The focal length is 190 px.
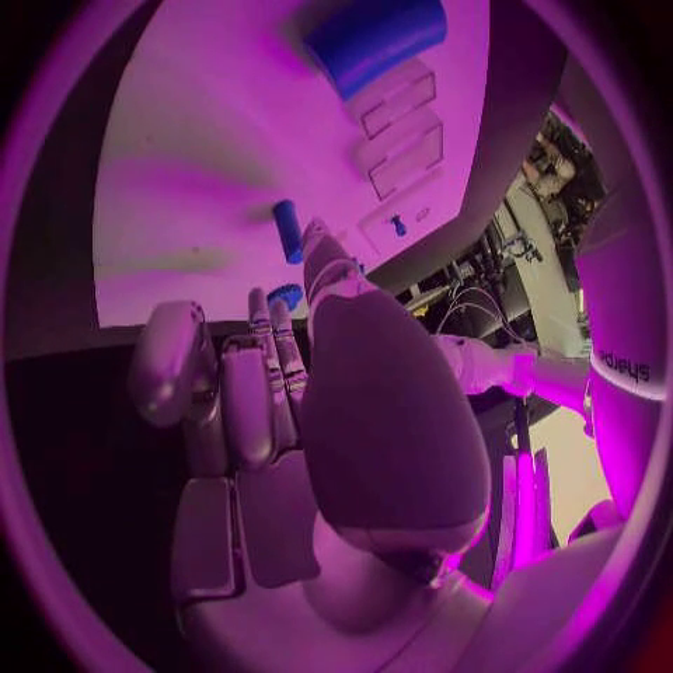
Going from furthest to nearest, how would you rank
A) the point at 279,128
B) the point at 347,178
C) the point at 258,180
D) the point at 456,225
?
1. the point at 456,225
2. the point at 347,178
3. the point at 258,180
4. the point at 279,128

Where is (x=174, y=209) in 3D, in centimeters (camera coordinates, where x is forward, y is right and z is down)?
(8.8, -10.4, -6.6)

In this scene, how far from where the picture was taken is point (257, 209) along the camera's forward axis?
12.9 centimetres

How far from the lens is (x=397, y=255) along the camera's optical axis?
0.347 meters

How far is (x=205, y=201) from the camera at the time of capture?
0.098 meters

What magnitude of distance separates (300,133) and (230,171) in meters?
0.048

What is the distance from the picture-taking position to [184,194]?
8.4 cm

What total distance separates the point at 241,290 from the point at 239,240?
0.274 ft

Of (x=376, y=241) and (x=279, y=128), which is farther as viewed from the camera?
(x=376, y=241)

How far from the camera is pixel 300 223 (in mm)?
166

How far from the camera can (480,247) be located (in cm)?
53.3

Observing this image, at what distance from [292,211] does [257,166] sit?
3.7 centimetres

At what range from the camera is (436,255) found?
0.463m

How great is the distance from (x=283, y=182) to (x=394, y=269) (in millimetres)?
351

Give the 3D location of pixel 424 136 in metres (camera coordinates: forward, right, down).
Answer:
(0.102, 0.068, -0.119)

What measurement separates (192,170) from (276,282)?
170 mm

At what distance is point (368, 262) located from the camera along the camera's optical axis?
1.027 feet

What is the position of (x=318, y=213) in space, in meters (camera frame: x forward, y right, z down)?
(0.166, -0.013, -0.092)

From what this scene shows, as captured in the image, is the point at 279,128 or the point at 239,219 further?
the point at 239,219

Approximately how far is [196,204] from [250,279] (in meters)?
0.114

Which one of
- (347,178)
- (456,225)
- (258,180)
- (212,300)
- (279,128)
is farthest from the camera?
(456,225)

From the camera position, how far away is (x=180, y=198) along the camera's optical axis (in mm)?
84

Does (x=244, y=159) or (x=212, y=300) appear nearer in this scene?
(x=244, y=159)
